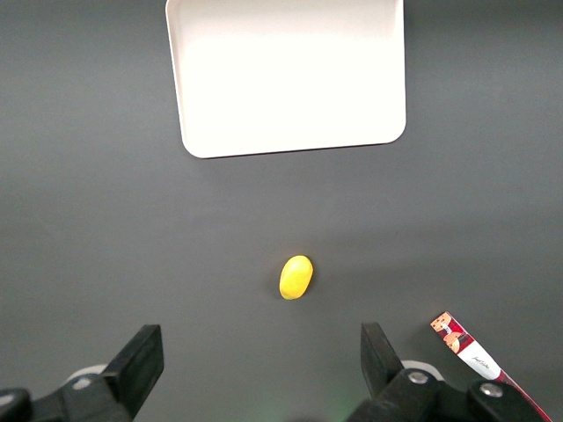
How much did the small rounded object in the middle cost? Can't tell from the photo.
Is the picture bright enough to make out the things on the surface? Yes, the lighting is bright enough to see the objects clearly.
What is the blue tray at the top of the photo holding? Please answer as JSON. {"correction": "The tray is white, not blue", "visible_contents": "none"}
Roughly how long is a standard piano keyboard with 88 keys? It is about 1.2 metres, or roughly 4 feet, long.
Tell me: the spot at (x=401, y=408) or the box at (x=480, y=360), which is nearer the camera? the spot at (x=401, y=408)
